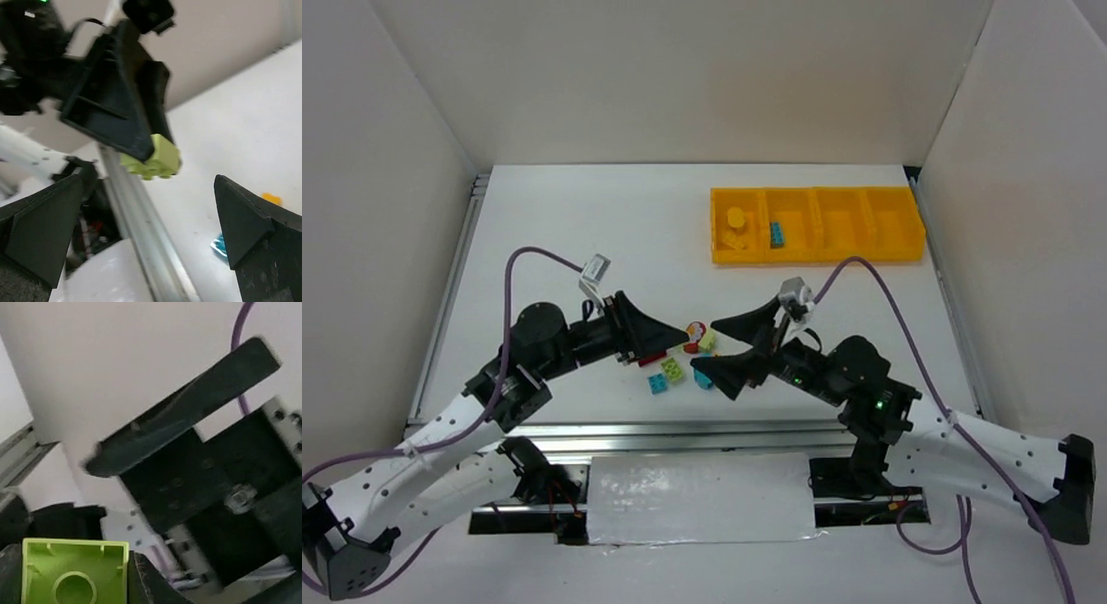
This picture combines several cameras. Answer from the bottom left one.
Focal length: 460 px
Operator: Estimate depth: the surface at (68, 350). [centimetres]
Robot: It's roughly 75.3 centimetres from the lens.
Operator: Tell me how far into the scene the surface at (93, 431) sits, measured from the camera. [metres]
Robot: Around 0.792 metres.
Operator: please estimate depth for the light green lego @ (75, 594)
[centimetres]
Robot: About 12.8 centimetres.
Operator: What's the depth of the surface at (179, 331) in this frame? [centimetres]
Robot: Maybe 71.4 centimetres.
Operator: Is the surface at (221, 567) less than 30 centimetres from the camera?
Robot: Yes
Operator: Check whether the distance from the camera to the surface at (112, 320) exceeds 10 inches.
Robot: Yes
